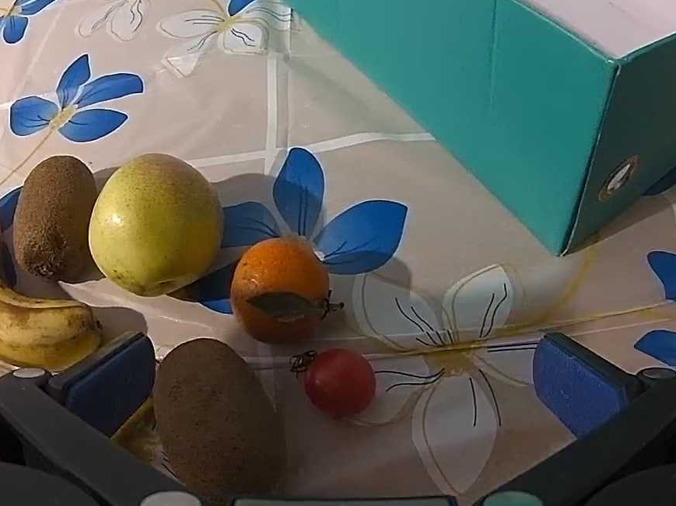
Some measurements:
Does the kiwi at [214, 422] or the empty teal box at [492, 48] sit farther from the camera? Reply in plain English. Between the empty teal box at [492, 48] and the kiwi at [214, 422], the one that lies farther from the camera is the empty teal box.
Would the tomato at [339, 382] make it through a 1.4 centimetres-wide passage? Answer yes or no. no
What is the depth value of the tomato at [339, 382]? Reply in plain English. The distance between the lens and the tomato at [339, 382] is 20.8 centimetres.
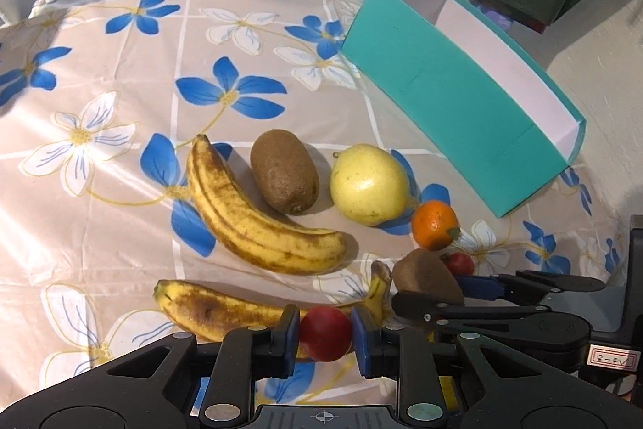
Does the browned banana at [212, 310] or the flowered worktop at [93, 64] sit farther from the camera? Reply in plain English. Between the flowered worktop at [93, 64] and the browned banana at [212, 310], the one that lies farther from the camera is the flowered worktop.
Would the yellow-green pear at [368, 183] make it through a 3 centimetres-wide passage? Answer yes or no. no
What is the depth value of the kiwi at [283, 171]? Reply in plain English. The distance between the lens and the kiwi at [283, 171] is 24.2 centimetres.
